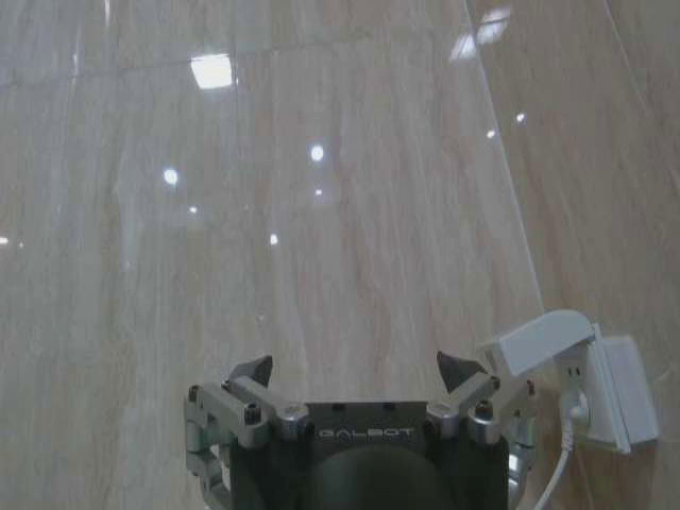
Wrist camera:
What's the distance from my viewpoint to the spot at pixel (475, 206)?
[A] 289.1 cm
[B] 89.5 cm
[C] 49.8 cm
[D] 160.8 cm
[C]
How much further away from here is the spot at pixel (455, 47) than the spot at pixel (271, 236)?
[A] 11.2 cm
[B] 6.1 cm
[A]
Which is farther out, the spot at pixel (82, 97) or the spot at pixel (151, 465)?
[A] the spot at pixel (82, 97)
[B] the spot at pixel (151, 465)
[A]
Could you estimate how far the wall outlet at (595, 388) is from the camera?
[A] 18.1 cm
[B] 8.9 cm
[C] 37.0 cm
[C]
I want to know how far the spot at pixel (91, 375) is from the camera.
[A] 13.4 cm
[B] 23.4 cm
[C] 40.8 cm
[C]
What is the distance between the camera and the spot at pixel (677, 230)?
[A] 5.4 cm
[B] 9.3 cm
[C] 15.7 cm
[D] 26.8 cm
[D]
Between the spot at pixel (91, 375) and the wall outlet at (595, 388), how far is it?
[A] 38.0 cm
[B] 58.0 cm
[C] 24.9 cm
[B]
